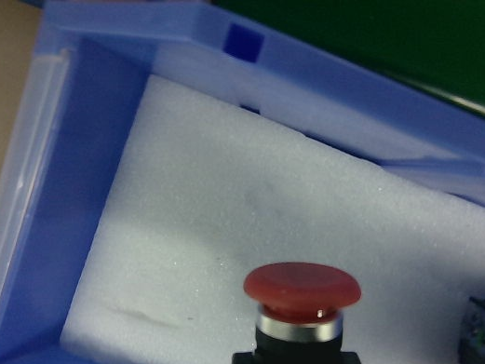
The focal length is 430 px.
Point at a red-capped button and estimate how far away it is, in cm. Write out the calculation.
Location: (298, 292)
Edges: (246, 293), (360, 293)
Span in pixels = 360 - 246 = 114 px
Actual span ≈ 4.2 cm
Depth = focal length * actual span / span in pixels = 430 * 4.2 / 114 = 15.8 cm
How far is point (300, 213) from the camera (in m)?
0.24
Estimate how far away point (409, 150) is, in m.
0.17
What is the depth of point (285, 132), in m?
0.24
